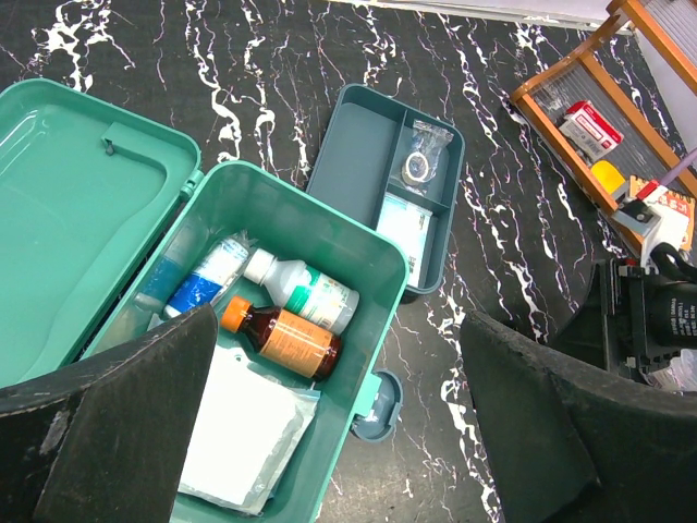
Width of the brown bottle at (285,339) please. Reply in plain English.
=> Probably around 41 millimeters.
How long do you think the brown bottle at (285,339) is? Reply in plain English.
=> I'd say 101 millimeters.
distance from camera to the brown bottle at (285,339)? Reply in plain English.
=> 344 millimeters or so.
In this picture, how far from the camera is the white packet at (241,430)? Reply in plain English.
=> Maybe 289 millimeters.
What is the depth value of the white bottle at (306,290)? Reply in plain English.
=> The depth is 362 millimeters.
